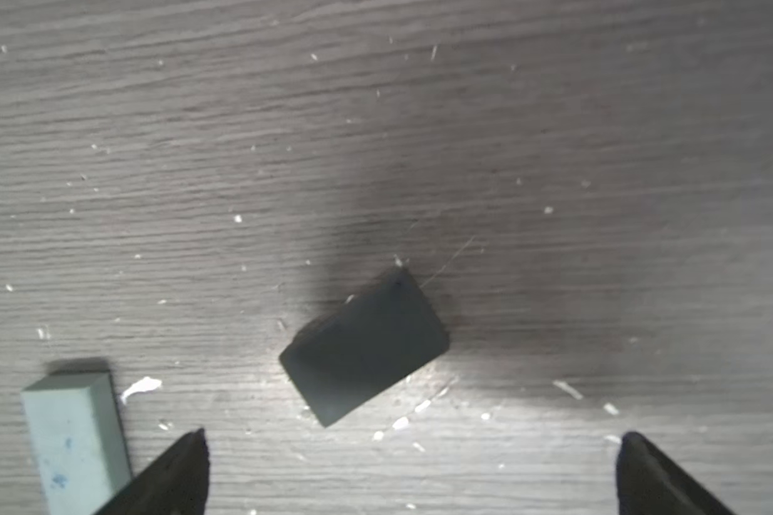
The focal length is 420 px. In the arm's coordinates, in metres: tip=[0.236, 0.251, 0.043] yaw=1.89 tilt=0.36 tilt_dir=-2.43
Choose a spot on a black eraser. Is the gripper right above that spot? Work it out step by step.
Black eraser: pixel (359, 348)
Spot straight below the gripper: (439, 378)
Error right in the picture ≈ -0.021 m
Error up in the picture ≈ 0.012 m
Picture right, in the arm's axes = (cos(yaw), sin(yaw)) = (cos(1.89), sin(1.89)) = (-0.314, 0.949)
Picture up, in the arm's axes = (-sin(yaw), cos(yaw)) = (-0.949, -0.314)
Move = error right × picture right + error up × picture up = -0.021 × (-0.314, 0.949) + 0.012 × (-0.949, -0.314) = (-0.005, -0.024) m
Goal = tip + move = (0.236, 0.251) + (-0.005, -0.024) = (0.231, 0.227) m
Length of the move = √((-0.005)² + (-0.024)²) = 0.025 m
Lined up (within 0.02 m)? 0.025 ≥ 0.02, so no
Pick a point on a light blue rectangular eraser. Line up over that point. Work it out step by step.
Light blue rectangular eraser: pixel (79, 452)
Spot straight below the gripper: (439, 378)
Error right in the picture ≈ -0.112 m
Error up in the picture ≈ -0.025 m
Picture right, in the arm's axes = (cos(yaw), sin(yaw)) = (cos(1.89), sin(1.89)) = (-0.314, 0.949)
Picture up, in the arm's axes = (-sin(yaw), cos(yaw)) = (-0.949, -0.314)
Move = error right × picture right + error up × picture up = -0.112 × (-0.314, 0.949) + (-0.025) × (-0.949, -0.314) = (0.059, -0.098) m
Goal = tip + move = (0.236, 0.251) + (0.059, -0.098) = (0.295, 0.153) m
Length of the move = √(0.059² + (-0.098)²) = 0.114 m
Lined up to begin with (within 0.02 m)? 0.114 ≥ 0.02, so no
